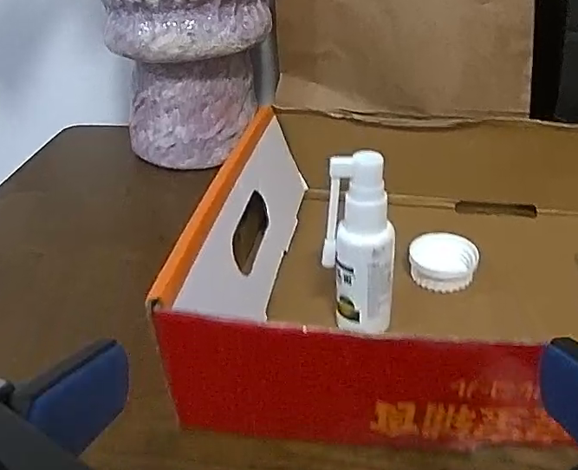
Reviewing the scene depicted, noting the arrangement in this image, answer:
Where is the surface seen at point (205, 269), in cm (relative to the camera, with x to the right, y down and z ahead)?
(-3.8, 1.6, 29.7)

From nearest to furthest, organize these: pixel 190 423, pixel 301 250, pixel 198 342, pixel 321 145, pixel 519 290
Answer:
pixel 198 342, pixel 190 423, pixel 519 290, pixel 301 250, pixel 321 145

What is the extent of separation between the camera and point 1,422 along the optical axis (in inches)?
3.32

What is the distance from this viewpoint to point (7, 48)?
24.31 inches

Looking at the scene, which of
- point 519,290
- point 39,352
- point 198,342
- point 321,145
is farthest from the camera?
point 321,145

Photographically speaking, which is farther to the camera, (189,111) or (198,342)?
(189,111)

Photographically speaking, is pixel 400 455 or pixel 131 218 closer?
pixel 400 455

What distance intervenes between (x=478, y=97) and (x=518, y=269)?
0.513 ft

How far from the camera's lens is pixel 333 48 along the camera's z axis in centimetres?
49.9

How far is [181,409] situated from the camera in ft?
0.92

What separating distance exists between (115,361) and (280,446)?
16.2 centimetres

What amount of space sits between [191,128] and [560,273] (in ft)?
0.97

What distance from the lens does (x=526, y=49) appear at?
459mm

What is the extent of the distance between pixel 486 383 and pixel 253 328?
0.301 ft

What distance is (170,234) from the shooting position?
1.430 feet

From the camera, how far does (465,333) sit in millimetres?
338

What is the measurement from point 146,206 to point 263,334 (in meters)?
0.25

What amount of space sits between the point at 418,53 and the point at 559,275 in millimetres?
203

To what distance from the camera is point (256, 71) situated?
0.56 metres

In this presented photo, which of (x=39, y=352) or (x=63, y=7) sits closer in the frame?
(x=39, y=352)

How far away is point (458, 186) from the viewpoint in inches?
17.57

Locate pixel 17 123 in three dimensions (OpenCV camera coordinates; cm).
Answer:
(-30.0, -11.7, 66.1)

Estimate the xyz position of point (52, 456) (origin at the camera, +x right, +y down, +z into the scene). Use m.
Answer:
(-0.031, 0.029, 0.077)
